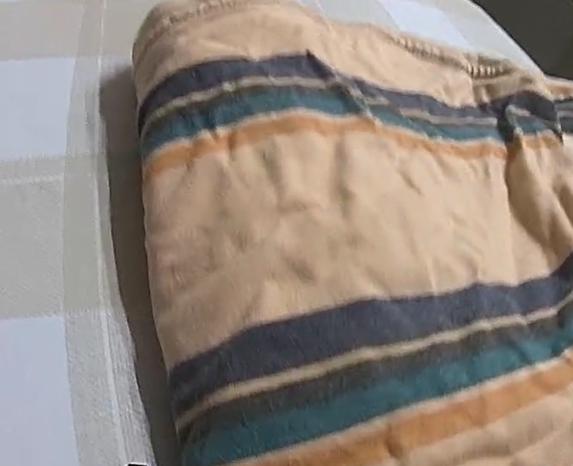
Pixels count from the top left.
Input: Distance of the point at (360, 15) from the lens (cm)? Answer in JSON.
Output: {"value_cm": 42.0}
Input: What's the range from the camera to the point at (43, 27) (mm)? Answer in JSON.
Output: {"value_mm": 286}
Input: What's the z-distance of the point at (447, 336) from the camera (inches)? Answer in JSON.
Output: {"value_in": 6.8}
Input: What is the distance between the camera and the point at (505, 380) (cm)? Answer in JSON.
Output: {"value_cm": 17.0}
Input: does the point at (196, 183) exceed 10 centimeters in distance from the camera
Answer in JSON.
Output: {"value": true}
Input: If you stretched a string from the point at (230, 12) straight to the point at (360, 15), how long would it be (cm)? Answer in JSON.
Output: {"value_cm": 21.1}
